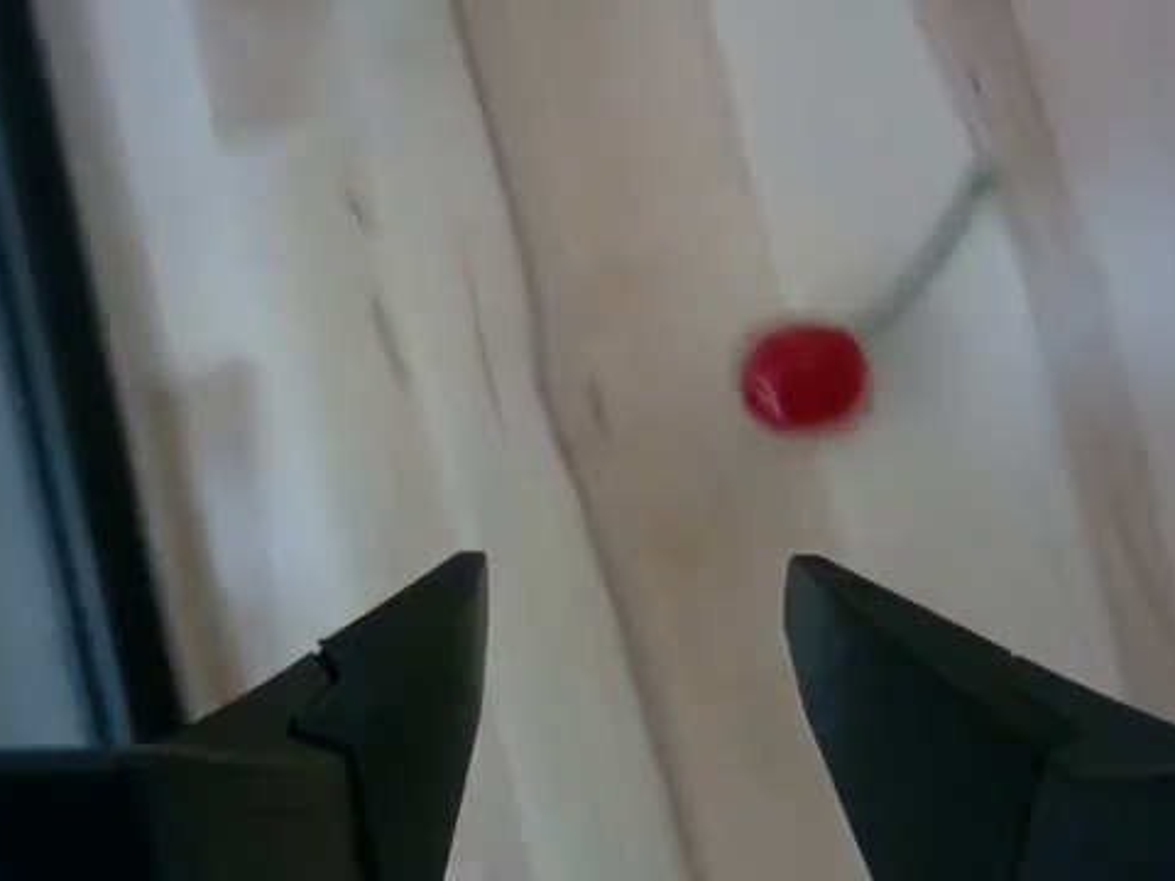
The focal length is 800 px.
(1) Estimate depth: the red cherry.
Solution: approximately 14.7 cm
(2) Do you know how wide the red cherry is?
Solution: approximately 2.4 cm
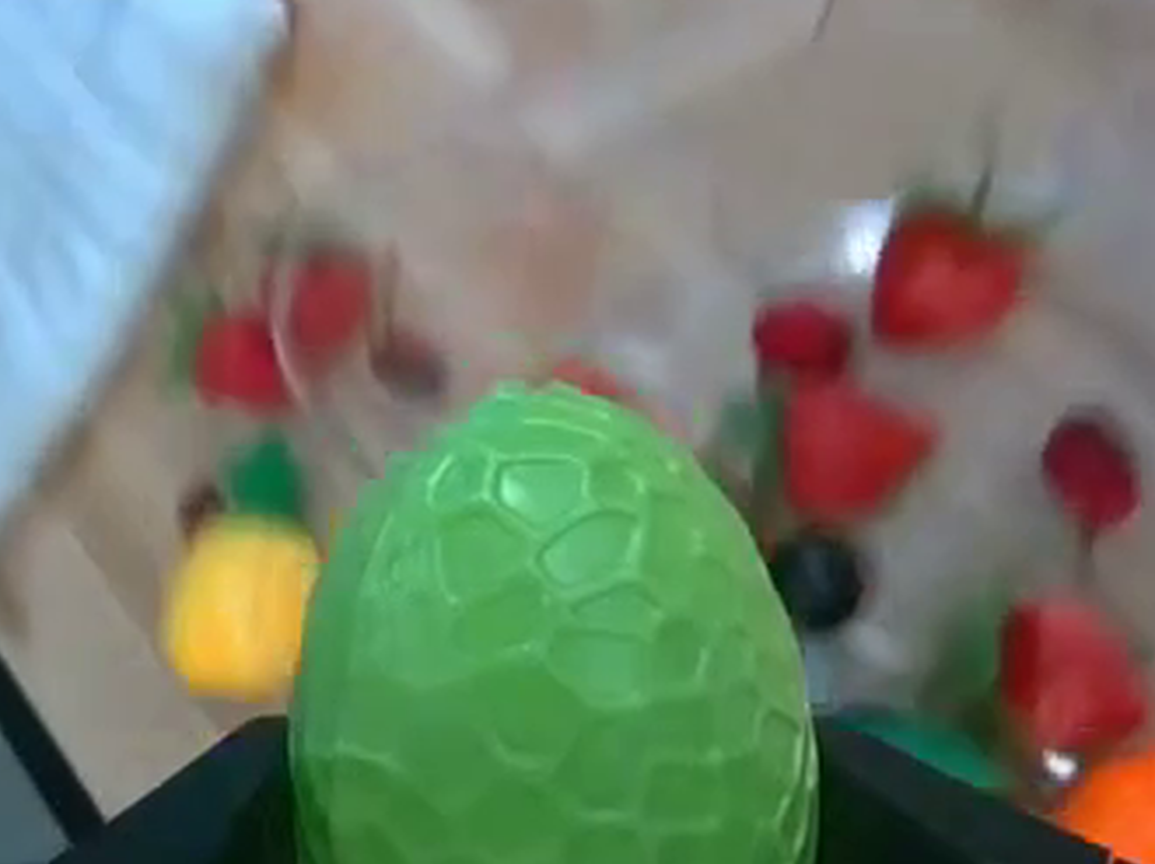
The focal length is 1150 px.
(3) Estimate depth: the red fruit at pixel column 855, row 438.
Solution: approximately 25.5 cm
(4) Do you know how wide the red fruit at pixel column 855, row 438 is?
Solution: approximately 3.0 cm
